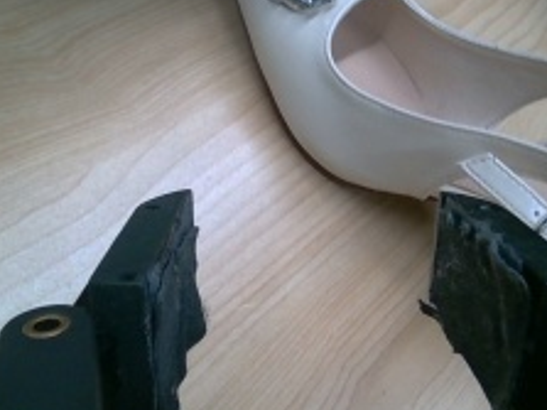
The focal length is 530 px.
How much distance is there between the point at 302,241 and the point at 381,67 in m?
0.106

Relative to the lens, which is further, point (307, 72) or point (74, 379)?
point (307, 72)

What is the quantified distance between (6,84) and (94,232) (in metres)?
0.064

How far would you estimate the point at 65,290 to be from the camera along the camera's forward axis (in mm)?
168

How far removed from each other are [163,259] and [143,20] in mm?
173

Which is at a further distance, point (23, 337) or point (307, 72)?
point (307, 72)

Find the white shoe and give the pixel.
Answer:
(381, 89)

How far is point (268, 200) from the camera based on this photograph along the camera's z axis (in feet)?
0.698

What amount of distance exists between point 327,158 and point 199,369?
0.317 ft

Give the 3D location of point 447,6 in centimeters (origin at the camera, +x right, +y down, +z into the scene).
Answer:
(10.2, -11.7, 31.9)

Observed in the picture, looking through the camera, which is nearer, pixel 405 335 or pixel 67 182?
pixel 67 182

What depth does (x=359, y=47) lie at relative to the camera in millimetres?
262

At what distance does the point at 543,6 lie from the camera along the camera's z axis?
0.361m

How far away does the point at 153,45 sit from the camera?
0.224m

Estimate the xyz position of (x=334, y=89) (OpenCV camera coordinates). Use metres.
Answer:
(0.023, -0.044, 0.205)

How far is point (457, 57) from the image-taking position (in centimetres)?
23.2

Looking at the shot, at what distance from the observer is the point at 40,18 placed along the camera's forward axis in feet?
0.683

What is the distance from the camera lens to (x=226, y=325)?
0.603ft
